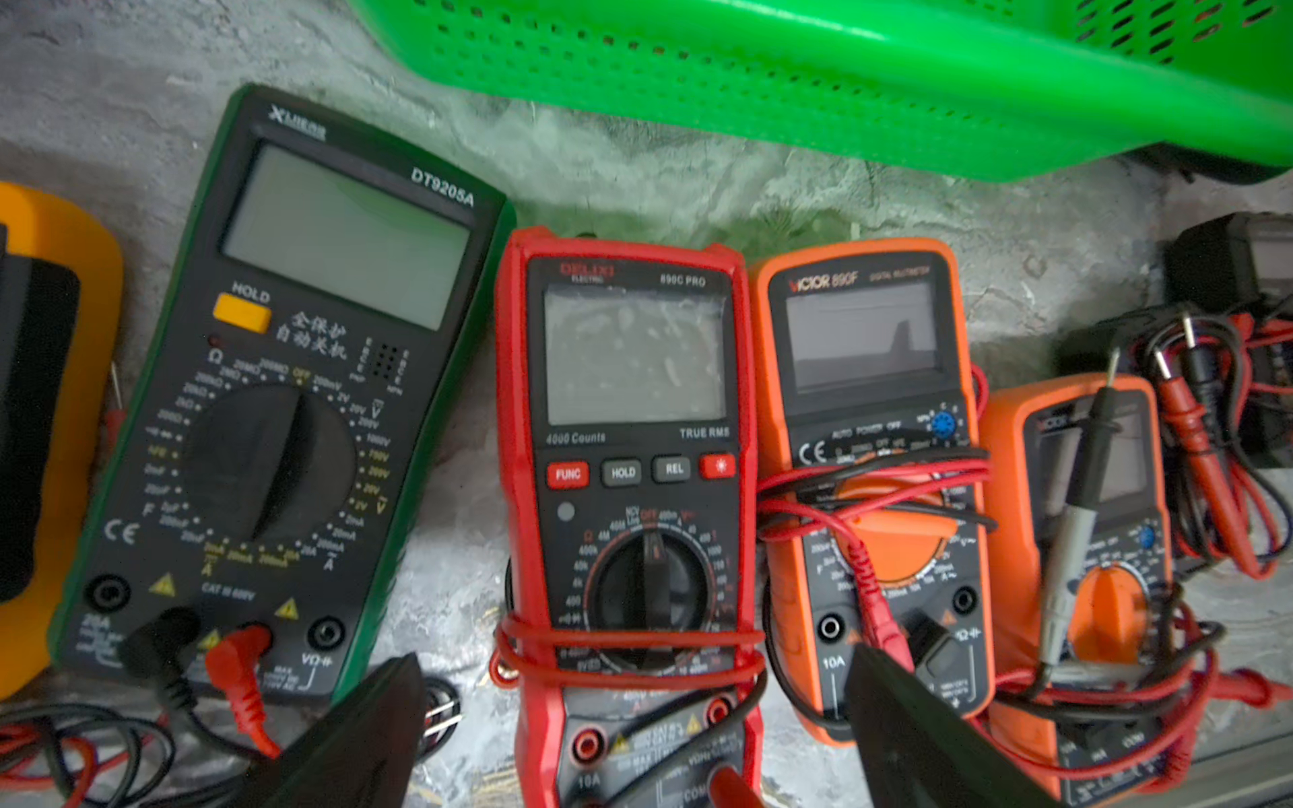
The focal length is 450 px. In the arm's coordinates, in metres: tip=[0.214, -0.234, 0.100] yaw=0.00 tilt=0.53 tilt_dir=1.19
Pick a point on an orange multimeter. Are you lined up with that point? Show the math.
Orange multimeter: pixel (864, 382)
Going straight down, the gripper lands at: (616, 624)
Gap right in the image ≈ 0.092 m
Gap up in the image ≈ 0.062 m
Image right, in the arm's axes = (cos(yaw), sin(yaw)) = (cos(0.00), sin(0.00)) = (1.000, 0.000)
Image up, in the arm's axes = (-sin(yaw), cos(yaw)) = (0.000, 1.000)
Move = gap right × image right + gap up × image up = 0.092 × (1.000, 0.000) + 0.062 × (0.000, 1.000) = (0.092, 0.062) m
Target = tip + move = (0.214, -0.234) + (0.092, 0.062) = (0.306, -0.172) m
Length of the move = √(0.092² + 0.062²) = 0.111 m
Lined up (within 0.02 m)? 0.111 ≥ 0.02, so no
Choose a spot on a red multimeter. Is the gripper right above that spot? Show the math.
Red multimeter: pixel (626, 346)
Going straight down, the gripper lands at: (616, 624)
Gap right in the image ≈ 0.005 m
Gap up in the image ≈ 0.070 m
Image right, in the arm's axes = (cos(yaw), sin(yaw)) = (cos(0.00), sin(0.00)) = (1.000, 0.000)
Image up, in the arm's axes = (-sin(yaw), cos(yaw)) = (0.000, 1.000)
Move = gap right × image right + gap up × image up = 0.005 × (1.000, 0.000) + 0.070 × (0.000, 1.000) = (0.005, 0.070) m
Target = tip + move = (0.214, -0.234) + (0.005, 0.070) = (0.219, -0.164) m
Length of the move = √(0.005² + 0.070²) = 0.070 m
Lined up (within 0.02 m)? 0.070 ≥ 0.02, so no
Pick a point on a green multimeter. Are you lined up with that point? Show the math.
Green multimeter: pixel (329, 298)
Going straight down, the gripper lands at: (616, 624)
Gap right in the image ≈ -0.081 m
Gap up in the image ≈ 0.084 m
Image right, in the arm's axes = (cos(yaw), sin(yaw)) = (cos(0.00), sin(0.00)) = (1.000, 0.000)
Image up, in the arm's axes = (-sin(yaw), cos(yaw)) = (0.000, 1.000)
Move = gap right × image right + gap up × image up = -0.081 × (1.000, 0.000) + 0.084 × (0.000, 1.000) = (-0.081, 0.084) m
Target = tip + move = (0.214, -0.234) + (-0.081, 0.084) = (0.133, -0.150) m
Length of the move = √((-0.081)² + 0.084²) = 0.117 m
Lined up (within 0.02 m)? 0.117 ≥ 0.02, so no
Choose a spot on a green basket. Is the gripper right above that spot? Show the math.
Green basket: pixel (972, 88)
Going straight down, the gripper lands at: (616, 624)
Gap right in the image ≈ 0.081 m
Gap up in the image ≈ 0.123 m
Image right, in the arm's axes = (cos(yaw), sin(yaw)) = (cos(0.00), sin(0.00)) = (1.000, 0.000)
Image up, in the arm's axes = (-sin(yaw), cos(yaw)) = (0.000, 1.000)
Move = gap right × image right + gap up × image up = 0.081 × (1.000, 0.000) + 0.123 × (0.000, 1.000) = (0.081, 0.123) m
Target = tip + move = (0.214, -0.234) + (0.081, 0.123) = (0.295, -0.111) m
Length of the move = √(0.081² + 0.123²) = 0.147 m
Lined up (within 0.02 m)? 0.147 ≥ 0.02, so no
